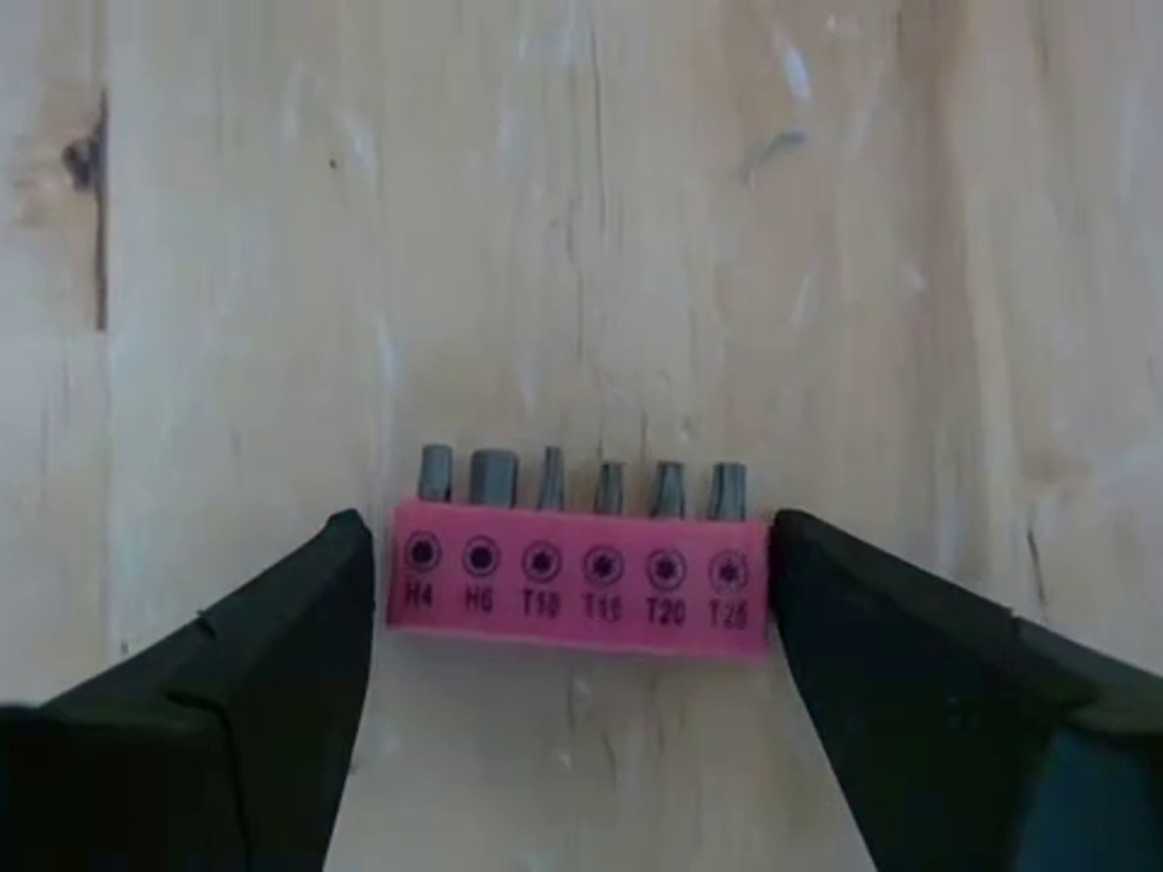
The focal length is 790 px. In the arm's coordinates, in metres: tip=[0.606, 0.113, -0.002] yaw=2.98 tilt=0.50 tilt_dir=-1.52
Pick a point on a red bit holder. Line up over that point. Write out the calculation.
Red bit holder: at (573, 570)
Going straight down, the gripper lands at: (588, 571)
Offset right in the picture ≈ -0.001 m
Offset up in the picture ≈ 0.000 m
Picture right, in the arm's axes = (cos(yaw), sin(yaw)) = (cos(2.98), sin(2.98)) = (-0.987, 0.161)
Picture up, in the arm's axes = (-sin(yaw), cos(yaw)) = (-0.161, -0.987)
Move = offset right · picture right + offset up · picture up = -0.001 · (-0.987, 0.161) + 0.000 · (-0.161, -0.987) = (0.001, 0.000) m
Target = tip + move = (0.606, 0.113) + (0.001, 0.000) = (0.607, 0.113) m
Distance to move = √(0.001² + 0.000²) = 0.001 m
Lined up before the move (within 0.02 m)? 0.001 < 0.02, so yes
